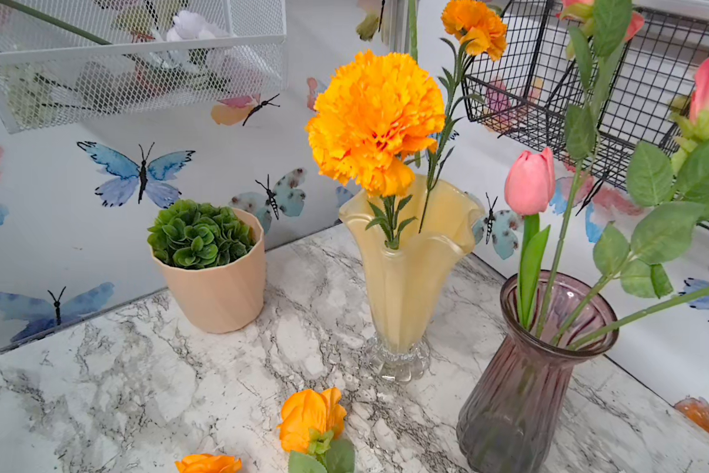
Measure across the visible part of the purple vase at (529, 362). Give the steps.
Actual span ≈ 22.0 cm
Endpoints: (469, 464), (578, 280)
Span in the image = sqrt((578 - 469)^2 + (464 - 280)^2) = 214 px
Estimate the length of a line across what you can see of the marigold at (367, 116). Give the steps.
Actual span ≈ 6.1 cm
Endpoints: (326, 91), (422, 149)
Span in the image = sqrt((422 - 326)^2 + (149 - 91)^2) = 112 px
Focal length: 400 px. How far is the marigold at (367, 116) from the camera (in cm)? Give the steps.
Depth = focal length * actual span / span in the image = 400 * 6.1 / 112 = 21.8 cm
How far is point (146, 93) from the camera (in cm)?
38.5
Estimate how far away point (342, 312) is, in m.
0.60
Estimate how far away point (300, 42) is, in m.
0.61
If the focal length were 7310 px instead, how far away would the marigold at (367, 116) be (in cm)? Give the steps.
Depth = focal length * actual span / span in the image = 7310 * 6.1 / 112 = 398.1 cm
